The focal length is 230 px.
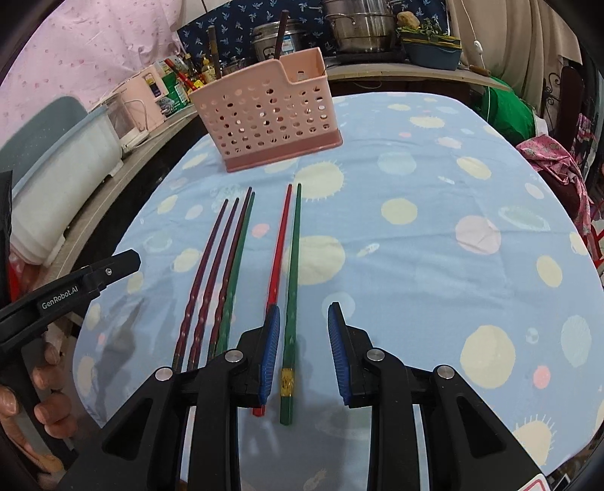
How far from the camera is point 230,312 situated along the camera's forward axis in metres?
0.184

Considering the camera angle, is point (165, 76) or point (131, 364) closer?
point (131, 364)

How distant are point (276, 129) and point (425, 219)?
22.0 centimetres

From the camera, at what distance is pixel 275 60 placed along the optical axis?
8.03 inches

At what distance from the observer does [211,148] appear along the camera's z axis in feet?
1.460

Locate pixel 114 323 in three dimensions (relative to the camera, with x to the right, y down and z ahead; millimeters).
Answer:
(-238, 87, 213)

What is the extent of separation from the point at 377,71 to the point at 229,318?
2.475 ft

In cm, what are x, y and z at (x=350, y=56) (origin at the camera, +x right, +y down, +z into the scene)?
(17.9, -74.5, 63.7)

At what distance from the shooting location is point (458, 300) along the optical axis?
14.1cm

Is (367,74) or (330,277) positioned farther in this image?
(367,74)

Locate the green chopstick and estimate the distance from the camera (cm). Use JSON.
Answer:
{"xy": [293, 287], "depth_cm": 18.5}

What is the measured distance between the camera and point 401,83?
60.4 centimetres

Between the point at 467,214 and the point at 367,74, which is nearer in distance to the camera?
the point at 467,214

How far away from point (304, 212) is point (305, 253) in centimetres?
5.2

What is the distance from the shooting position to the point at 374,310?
157 millimetres

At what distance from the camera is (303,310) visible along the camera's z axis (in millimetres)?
172

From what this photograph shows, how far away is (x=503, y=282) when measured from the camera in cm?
13.4

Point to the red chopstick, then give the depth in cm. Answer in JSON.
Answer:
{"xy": [278, 249], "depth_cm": 21.2}

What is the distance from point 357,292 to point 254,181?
0.204 meters
